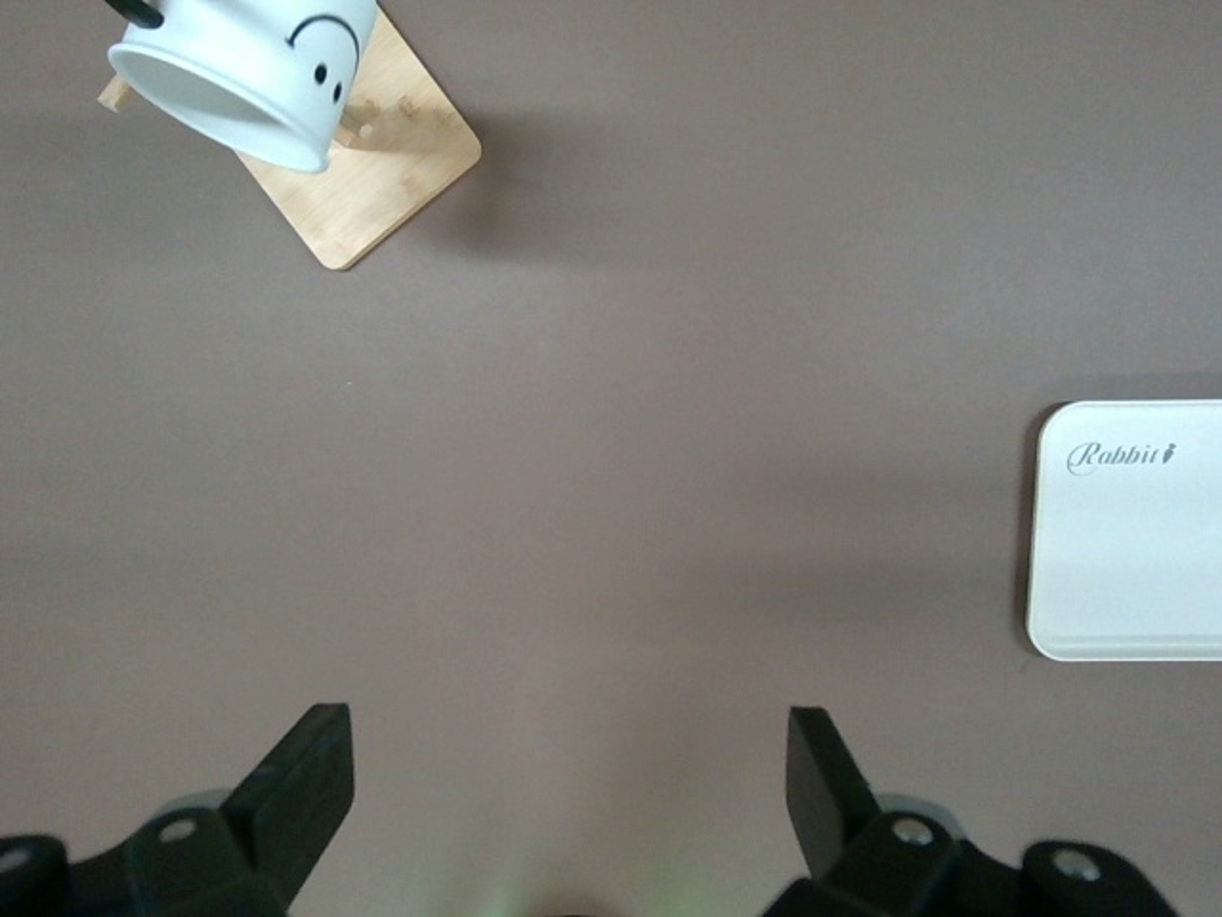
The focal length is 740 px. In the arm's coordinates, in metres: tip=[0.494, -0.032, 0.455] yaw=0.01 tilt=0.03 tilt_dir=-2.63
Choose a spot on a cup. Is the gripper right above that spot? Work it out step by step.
Cup: pixel (256, 75)
Going straight down, the gripper lands at: (621, 483)
Offset right in the picture ≈ -0.145 m
Offset up in the picture ≈ 0.216 m
Picture right, in the arm's axes = (cos(yaw), sin(yaw)) = (cos(0.01), sin(0.01)) = (1.000, 0.010)
Picture up, in the arm's axes = (-sin(yaw), cos(yaw)) = (-0.010, 1.000)
Move = offset right · picture right + offset up · picture up = -0.145 · (1.000, 0.010) + 0.216 · (-0.010, 1.000) = (-0.147, 0.215) m
Goal = tip + move = (0.494, -0.032) + (-0.147, 0.215) = (0.347, 0.183) m
Distance to move = √((-0.147)² + 0.215²) = 0.260 m
Lined up (within 0.02 m)? 0.260 ≥ 0.02, so no
